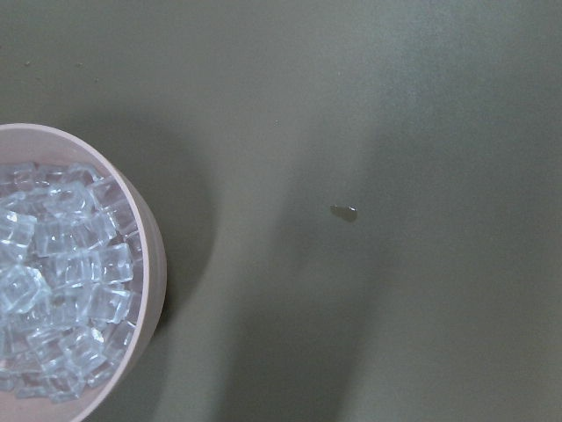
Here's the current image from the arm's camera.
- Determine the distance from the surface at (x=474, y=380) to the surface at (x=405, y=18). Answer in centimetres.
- 28.5 cm
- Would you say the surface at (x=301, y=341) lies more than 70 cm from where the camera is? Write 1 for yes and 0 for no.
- 0
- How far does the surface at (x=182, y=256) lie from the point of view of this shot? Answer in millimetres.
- 337 mm
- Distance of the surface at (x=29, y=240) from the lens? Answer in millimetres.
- 286 mm
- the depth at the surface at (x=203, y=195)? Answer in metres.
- 0.341 m
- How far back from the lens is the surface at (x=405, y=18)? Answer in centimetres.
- 33.4 cm
